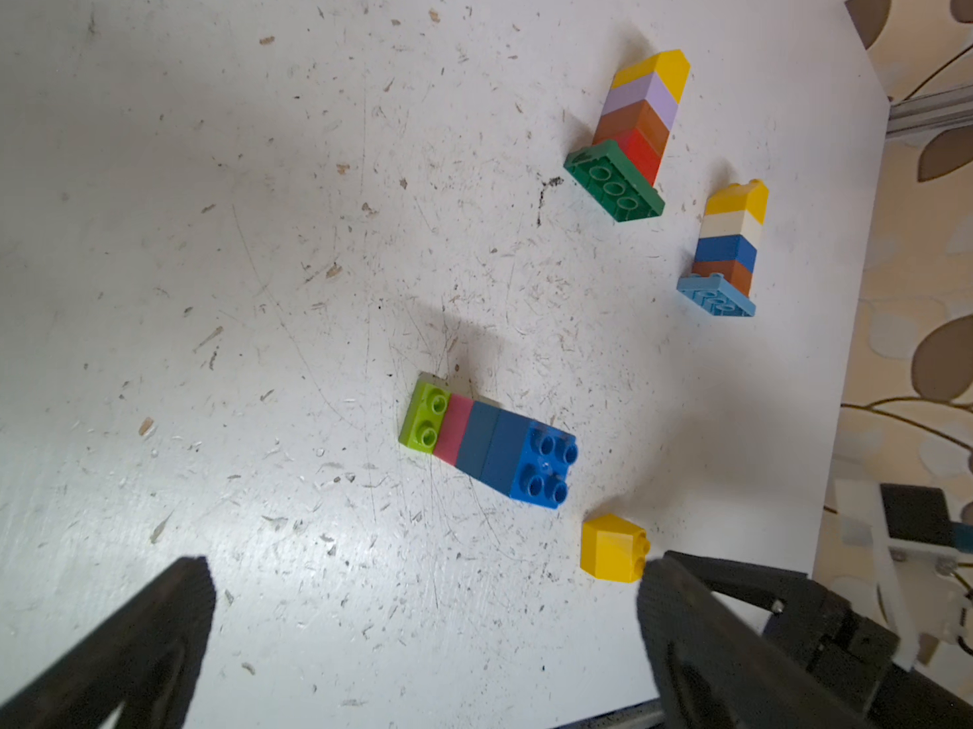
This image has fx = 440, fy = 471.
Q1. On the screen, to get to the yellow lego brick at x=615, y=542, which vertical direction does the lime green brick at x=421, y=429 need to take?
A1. down

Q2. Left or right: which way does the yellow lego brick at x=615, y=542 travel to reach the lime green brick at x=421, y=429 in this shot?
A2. left

